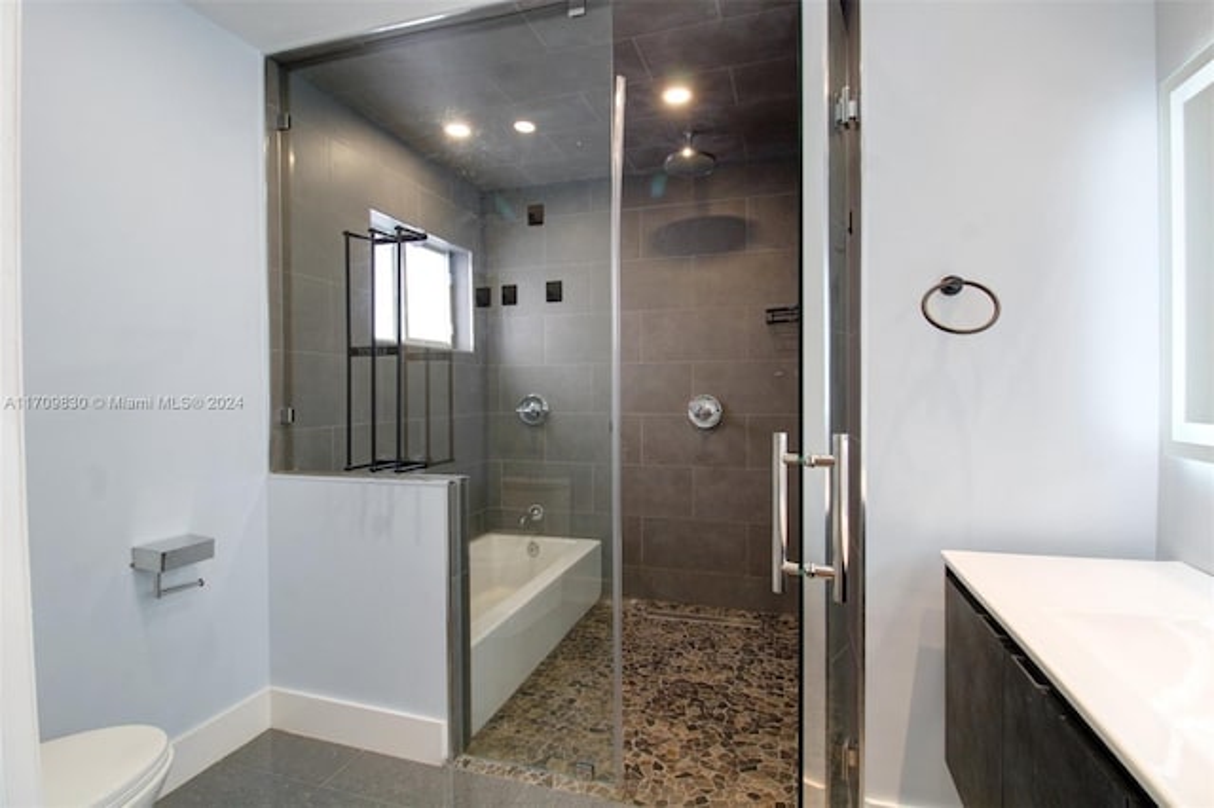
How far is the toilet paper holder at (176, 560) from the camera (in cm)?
175.5
